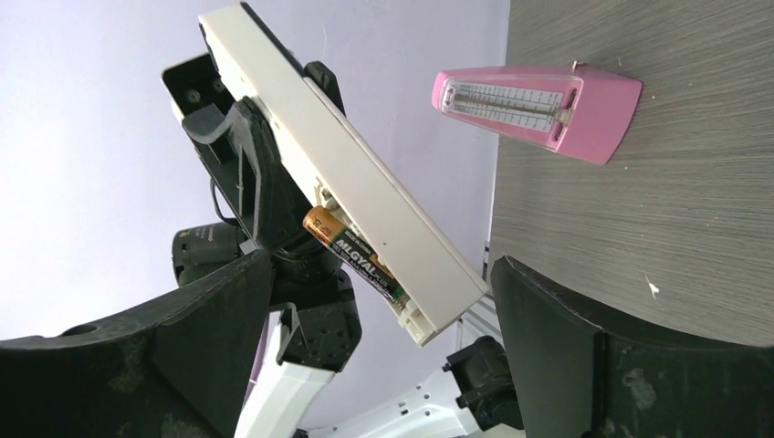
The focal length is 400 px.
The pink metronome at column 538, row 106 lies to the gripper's right.
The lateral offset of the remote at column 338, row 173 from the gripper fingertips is 1.4 centimeters left.
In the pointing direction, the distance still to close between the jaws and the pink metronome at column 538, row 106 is 27.3 centimeters.
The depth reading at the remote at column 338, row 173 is 12.8 centimeters.
